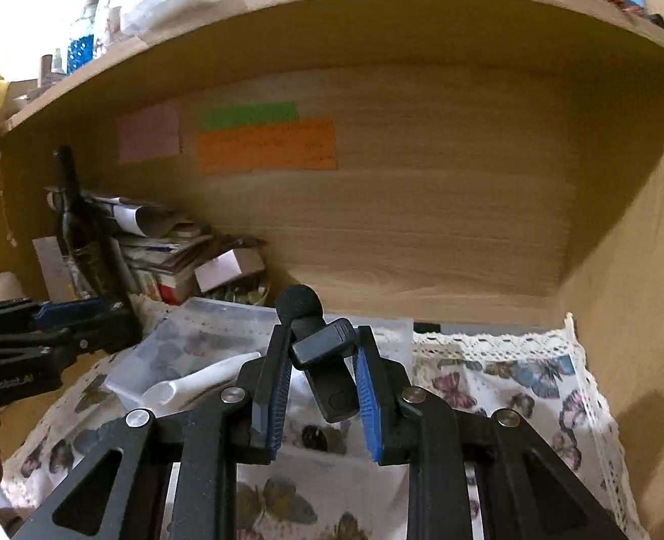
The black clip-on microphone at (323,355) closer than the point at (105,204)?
Yes
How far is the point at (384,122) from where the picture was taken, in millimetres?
335
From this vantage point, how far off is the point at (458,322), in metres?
0.425
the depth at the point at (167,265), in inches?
14.4
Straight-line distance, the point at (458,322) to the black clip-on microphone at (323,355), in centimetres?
37.0
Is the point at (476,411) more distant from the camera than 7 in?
Yes
